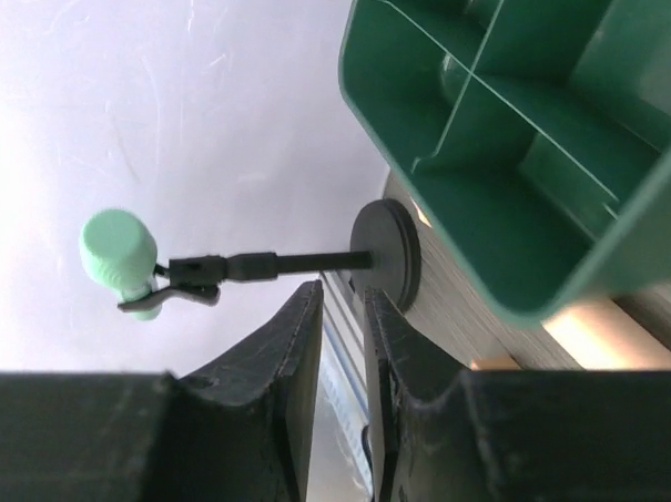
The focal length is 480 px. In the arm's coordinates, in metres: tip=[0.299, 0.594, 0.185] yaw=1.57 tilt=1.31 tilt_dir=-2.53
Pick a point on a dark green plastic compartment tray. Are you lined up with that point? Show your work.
Dark green plastic compartment tray: at (583, 102)
Going straight down, the gripper lands at: (652, 281)
Error right in the picture ~ -0.035 m
Error up in the picture ~ 0.091 m
Picture right, in the arm's axes = (cos(yaw), sin(yaw)) = (cos(1.57), sin(1.57)) = (0.001, 1.000)
Picture up, in the arm's axes = (-sin(yaw), cos(yaw)) = (-1.000, 0.001)
Move = error right * picture right + error up * picture up = -0.035 * (0.001, 1.000) + 0.091 * (-1.000, 0.001) = (-0.091, -0.035) m
Target = tip + move = (0.299, 0.594) + (-0.091, -0.035) = (0.208, 0.559) m
Length of the move = sqrt((-0.091)**2 + (-0.035)**2) = 0.097 m
Lined up (within 0.02 m)? 0.097 >= 0.02, so no
